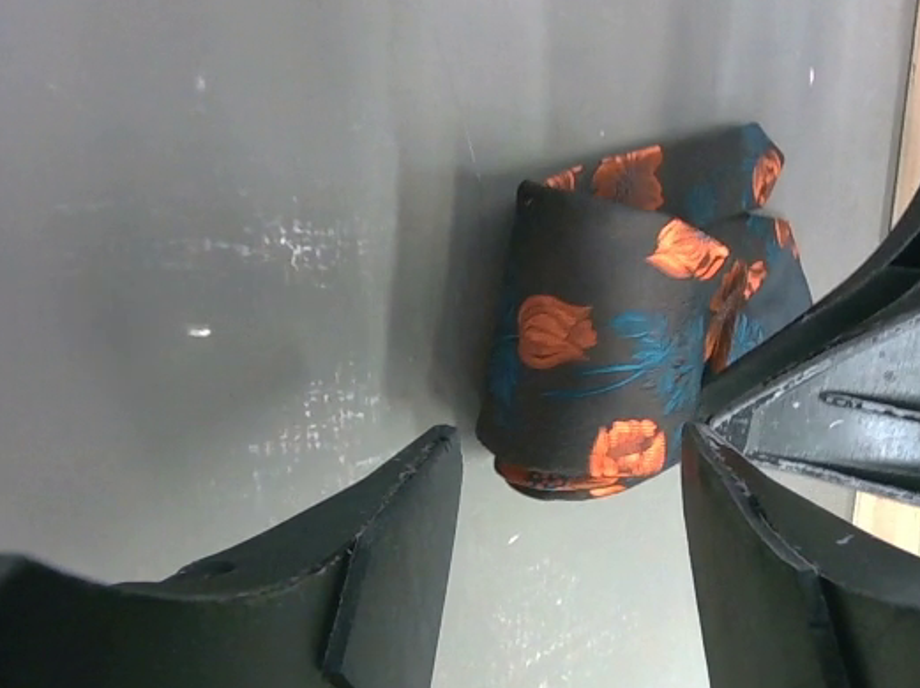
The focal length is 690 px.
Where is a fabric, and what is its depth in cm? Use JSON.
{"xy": [643, 276], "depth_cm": 16.8}
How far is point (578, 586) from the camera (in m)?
0.254
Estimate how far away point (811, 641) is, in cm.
6.7
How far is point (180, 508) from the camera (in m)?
0.146
